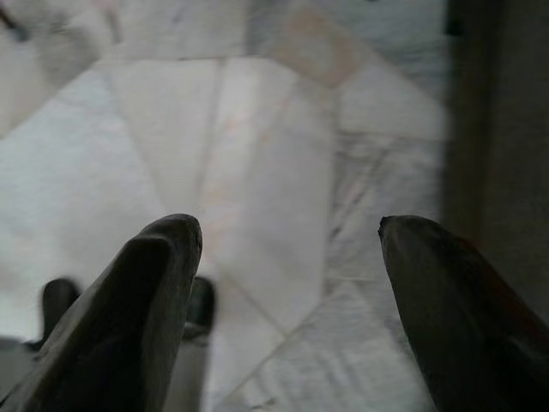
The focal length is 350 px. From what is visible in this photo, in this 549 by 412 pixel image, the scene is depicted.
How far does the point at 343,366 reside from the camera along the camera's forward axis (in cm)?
65.2

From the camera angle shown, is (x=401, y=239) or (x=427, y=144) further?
(x=427, y=144)

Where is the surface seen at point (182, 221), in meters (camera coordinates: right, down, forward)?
(-0.025, 0.005, 0.092)

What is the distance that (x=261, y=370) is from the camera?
648mm

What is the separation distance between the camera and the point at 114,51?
660 millimetres

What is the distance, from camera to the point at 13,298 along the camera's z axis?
0.619m

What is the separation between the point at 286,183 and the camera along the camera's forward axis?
26.02 inches

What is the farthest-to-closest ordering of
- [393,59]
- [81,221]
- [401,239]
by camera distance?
1. [393,59]
2. [81,221]
3. [401,239]

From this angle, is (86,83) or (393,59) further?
(393,59)

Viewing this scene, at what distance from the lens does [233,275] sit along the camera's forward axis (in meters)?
0.645

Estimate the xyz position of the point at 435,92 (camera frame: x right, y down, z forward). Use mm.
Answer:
(370, -253, 792)

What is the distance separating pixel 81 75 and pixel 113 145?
14.9 centimetres

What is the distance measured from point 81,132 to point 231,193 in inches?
11.98

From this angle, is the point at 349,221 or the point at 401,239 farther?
the point at 349,221

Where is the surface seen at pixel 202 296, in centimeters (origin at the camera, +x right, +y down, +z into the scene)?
(-12.9, 17.0, 62.3)

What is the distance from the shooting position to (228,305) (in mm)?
642

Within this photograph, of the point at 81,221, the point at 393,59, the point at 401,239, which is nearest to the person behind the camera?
the point at 401,239

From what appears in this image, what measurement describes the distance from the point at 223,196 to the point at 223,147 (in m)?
0.095

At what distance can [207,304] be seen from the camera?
2.050ft

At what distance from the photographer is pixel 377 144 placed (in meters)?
0.694

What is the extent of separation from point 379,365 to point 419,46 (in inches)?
28.11

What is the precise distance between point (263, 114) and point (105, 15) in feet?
1.188

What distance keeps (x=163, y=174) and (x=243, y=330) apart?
0.328 m
